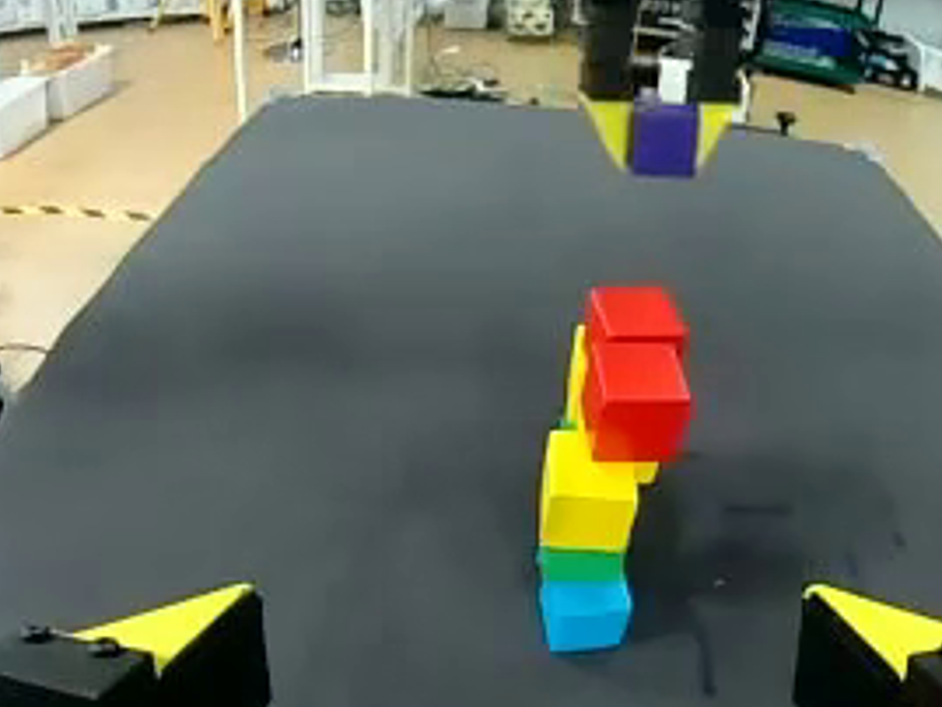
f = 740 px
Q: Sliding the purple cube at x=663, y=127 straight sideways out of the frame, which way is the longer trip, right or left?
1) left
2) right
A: 1
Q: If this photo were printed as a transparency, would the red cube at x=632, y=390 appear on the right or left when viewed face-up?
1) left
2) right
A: 2
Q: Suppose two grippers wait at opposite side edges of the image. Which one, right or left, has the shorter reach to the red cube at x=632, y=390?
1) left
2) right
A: 2
